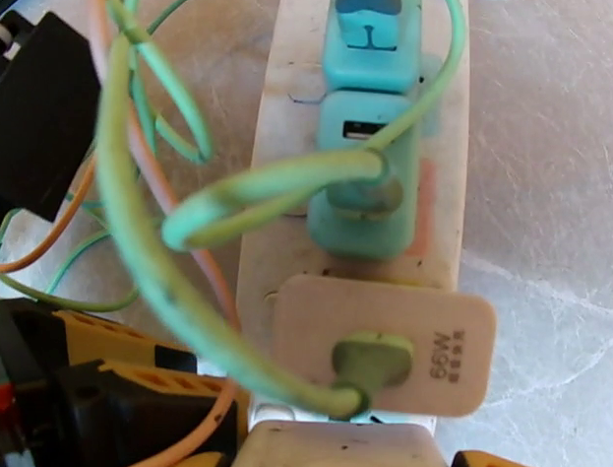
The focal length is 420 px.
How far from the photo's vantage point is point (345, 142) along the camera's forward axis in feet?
0.414

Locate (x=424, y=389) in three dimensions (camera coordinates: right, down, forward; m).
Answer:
(0.033, 0.044, 0.108)

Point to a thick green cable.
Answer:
(119, 178)

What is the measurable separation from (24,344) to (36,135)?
52 mm

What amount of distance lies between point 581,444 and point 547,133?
16.9 centimetres

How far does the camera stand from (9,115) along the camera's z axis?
0.225 ft

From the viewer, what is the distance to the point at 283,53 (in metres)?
0.148

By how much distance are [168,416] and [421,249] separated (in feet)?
0.314

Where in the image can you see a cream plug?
(337,459)

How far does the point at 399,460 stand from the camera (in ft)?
0.256

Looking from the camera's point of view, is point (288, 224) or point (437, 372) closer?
point (437, 372)

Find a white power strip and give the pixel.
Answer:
[272, 249]

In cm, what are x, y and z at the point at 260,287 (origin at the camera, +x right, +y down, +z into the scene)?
(-1.6, 1.8, 14.3)

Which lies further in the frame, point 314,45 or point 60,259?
point 60,259

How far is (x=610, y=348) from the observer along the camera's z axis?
167mm

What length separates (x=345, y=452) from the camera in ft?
0.271

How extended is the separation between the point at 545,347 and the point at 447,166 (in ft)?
0.344

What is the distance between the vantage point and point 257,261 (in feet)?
0.473

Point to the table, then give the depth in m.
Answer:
(601,178), 0.172 m

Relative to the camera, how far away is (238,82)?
180mm

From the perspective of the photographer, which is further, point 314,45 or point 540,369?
point 540,369

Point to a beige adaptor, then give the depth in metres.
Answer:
[311,324], 0.114 metres
